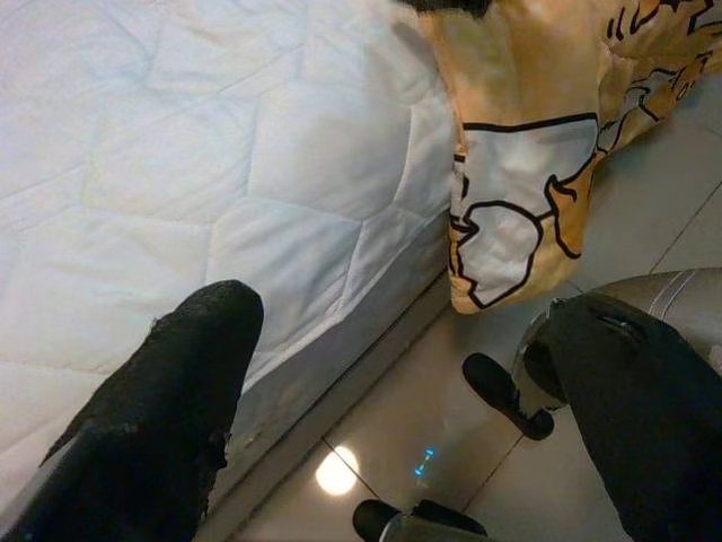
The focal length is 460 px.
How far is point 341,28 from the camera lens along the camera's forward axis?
1.159 ft

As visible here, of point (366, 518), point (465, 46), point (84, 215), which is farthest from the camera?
point (366, 518)

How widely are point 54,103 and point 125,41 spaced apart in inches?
2.89

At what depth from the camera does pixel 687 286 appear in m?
0.34

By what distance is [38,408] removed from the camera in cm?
27.9

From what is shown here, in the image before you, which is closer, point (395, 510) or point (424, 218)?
point (424, 218)

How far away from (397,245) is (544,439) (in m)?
0.58

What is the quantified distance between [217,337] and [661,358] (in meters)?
0.07

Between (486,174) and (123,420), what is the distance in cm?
39.0

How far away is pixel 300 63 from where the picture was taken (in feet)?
1.14

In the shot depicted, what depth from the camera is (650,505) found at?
71 mm

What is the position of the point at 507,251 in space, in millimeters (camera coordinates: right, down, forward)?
(139, -23, 456)

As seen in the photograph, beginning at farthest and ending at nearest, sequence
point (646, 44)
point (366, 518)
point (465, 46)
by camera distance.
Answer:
point (366, 518) → point (646, 44) → point (465, 46)

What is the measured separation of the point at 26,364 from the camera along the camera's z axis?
0.919ft

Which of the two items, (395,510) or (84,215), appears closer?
(84,215)

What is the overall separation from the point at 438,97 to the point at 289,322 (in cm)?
21.4

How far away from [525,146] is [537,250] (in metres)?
0.11

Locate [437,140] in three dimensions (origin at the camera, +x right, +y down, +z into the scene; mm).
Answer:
(58, -109, 379)

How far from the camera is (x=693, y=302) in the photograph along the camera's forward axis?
32.7 cm

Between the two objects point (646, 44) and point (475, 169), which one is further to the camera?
point (646, 44)

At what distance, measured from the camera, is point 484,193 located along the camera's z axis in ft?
1.37

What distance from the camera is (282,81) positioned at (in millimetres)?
342

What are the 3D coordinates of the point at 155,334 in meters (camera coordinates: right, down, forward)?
(-0.036, 0.010, 0.079)
